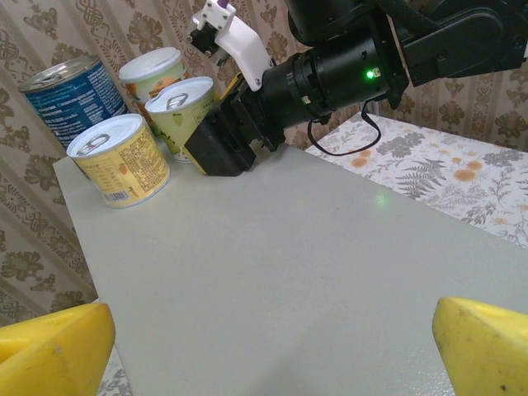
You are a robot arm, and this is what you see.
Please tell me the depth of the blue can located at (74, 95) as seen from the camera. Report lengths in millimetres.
309 mm
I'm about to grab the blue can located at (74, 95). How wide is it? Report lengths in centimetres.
7.9 cm
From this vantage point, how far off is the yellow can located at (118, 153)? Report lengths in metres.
0.280 m
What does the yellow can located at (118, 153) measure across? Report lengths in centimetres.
6.7 cm
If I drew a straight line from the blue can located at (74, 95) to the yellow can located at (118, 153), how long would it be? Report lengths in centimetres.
8.7 cm
